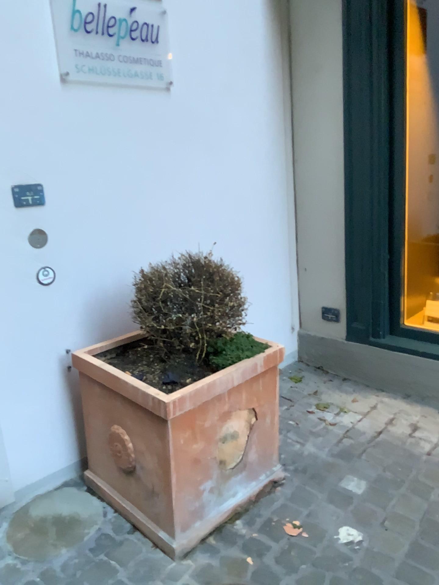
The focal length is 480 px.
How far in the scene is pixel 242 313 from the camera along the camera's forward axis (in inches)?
93.7

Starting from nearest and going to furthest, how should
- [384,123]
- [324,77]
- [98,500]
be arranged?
[98,500], [384,123], [324,77]

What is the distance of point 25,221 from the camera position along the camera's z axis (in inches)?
66.8

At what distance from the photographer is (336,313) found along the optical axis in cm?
270

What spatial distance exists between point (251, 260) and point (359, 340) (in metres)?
0.73

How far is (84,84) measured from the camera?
1798 millimetres

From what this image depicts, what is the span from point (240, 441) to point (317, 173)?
1.55 metres

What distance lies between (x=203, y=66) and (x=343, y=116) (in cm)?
74

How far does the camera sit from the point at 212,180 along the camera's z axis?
7.56ft

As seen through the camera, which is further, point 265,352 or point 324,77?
point 324,77

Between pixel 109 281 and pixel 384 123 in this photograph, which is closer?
pixel 109 281

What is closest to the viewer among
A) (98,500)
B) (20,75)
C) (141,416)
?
(141,416)

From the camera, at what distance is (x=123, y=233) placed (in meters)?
1.99

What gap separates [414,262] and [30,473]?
2020 millimetres

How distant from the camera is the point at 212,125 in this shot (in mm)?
2268

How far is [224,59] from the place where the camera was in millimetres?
2270

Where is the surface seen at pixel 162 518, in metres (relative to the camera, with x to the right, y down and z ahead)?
(-0.18, 0.75, 1.56)

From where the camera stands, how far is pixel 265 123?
252cm

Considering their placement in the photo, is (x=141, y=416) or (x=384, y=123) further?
(x=384, y=123)

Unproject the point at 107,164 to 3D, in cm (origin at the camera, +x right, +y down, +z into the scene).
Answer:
(-44, -48, 190)

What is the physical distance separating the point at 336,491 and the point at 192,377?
710 millimetres

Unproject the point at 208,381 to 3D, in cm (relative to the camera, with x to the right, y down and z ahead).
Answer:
(-3, 30, 151)

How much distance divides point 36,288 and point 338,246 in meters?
1.57
